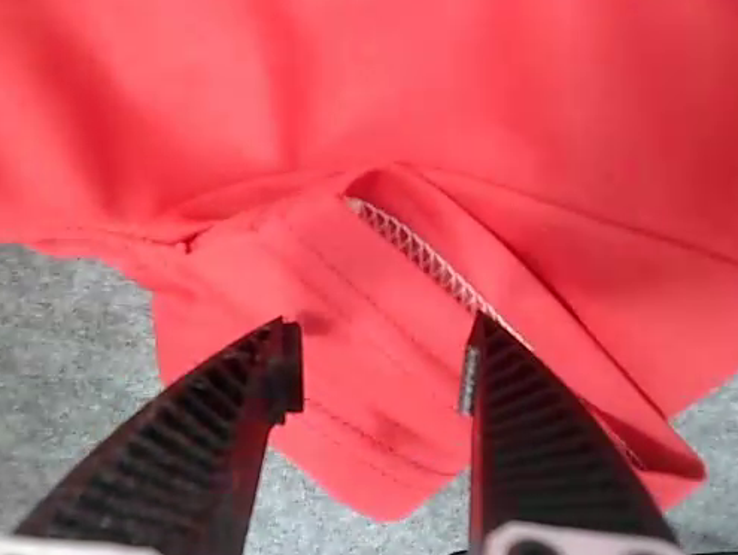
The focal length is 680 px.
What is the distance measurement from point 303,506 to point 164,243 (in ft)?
0.342

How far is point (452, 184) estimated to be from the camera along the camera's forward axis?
0.157 metres

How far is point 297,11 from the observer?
5.55 inches

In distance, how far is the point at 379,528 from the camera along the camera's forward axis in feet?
0.742

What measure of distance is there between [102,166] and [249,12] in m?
0.049

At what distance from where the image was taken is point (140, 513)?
0.085m

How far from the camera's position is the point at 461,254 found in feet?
0.521

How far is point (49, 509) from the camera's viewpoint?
0.274 feet

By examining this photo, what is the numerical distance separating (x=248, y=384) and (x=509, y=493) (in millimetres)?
47

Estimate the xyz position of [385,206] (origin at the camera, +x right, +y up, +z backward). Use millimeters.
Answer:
(4, 16, -156)

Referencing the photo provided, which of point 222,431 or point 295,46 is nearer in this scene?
point 222,431

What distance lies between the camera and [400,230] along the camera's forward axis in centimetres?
15.7

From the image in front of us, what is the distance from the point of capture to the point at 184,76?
147 millimetres

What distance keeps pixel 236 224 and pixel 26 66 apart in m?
0.055

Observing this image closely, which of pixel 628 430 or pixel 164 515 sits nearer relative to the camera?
pixel 164 515

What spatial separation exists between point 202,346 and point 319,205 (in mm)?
52

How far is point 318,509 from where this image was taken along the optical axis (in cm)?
22.0

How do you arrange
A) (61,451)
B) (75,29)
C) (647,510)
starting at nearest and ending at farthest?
(647,510), (75,29), (61,451)

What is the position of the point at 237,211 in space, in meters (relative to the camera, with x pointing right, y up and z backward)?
(-0.031, 0.016, -0.157)

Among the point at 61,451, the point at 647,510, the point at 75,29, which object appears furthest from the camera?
the point at 61,451

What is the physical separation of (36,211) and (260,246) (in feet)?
0.174

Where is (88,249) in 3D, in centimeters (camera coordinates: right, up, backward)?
(-6.7, 0.7, -15.9)
